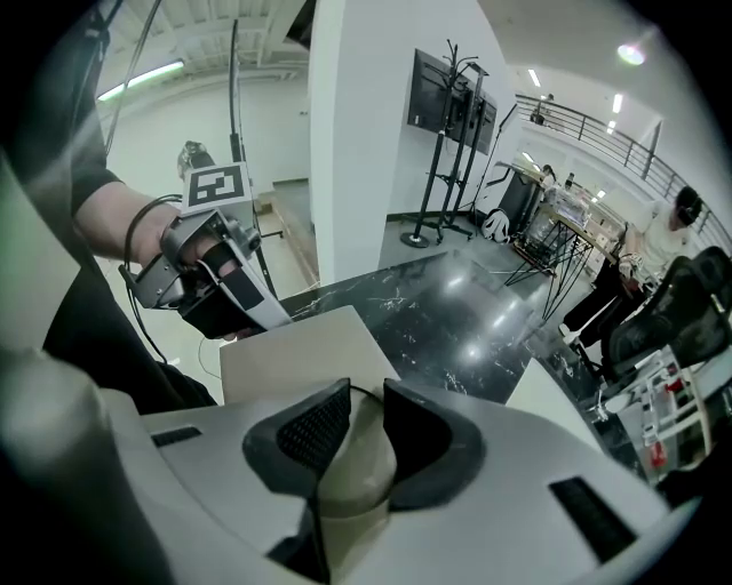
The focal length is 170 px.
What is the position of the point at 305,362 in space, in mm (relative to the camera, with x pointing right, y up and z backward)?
(-44, -51, -120)

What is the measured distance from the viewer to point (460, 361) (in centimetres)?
20.1

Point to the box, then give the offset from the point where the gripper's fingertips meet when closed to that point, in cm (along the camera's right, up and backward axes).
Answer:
(292, 355), offset (-4.8, 0.6, -1.6)

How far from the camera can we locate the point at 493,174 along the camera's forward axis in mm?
1832

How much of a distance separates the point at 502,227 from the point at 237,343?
279.5cm

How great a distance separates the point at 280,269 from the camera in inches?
55.25

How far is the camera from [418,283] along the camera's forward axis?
30.1 cm

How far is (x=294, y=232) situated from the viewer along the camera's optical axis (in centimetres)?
159.4

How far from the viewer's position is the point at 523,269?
1579 mm

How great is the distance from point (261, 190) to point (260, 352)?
3.552 metres

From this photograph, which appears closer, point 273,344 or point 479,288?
point 273,344

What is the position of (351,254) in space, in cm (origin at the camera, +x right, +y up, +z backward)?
(-5.5, 17.1, -71.5)

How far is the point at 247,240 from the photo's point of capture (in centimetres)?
16.9

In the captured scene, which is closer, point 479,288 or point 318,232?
point 479,288

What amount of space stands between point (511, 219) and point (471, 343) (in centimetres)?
284.2

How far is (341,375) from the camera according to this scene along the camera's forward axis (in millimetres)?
117

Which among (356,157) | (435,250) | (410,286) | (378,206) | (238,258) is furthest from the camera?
(435,250)

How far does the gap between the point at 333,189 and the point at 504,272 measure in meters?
1.798
